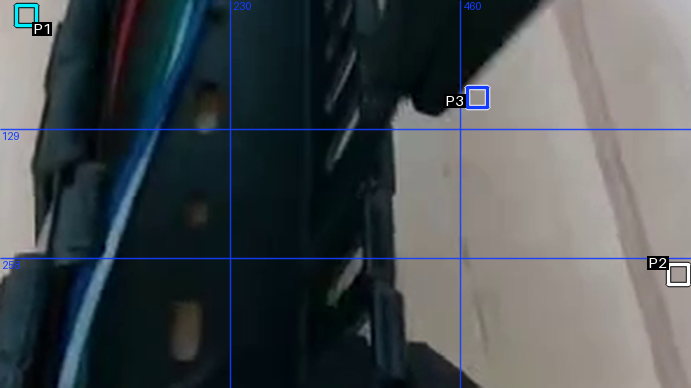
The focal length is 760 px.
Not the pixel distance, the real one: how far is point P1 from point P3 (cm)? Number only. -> 10.8
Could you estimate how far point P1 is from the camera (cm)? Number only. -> 17.7
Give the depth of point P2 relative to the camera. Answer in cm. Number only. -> 16.3
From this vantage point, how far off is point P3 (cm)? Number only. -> 18.3
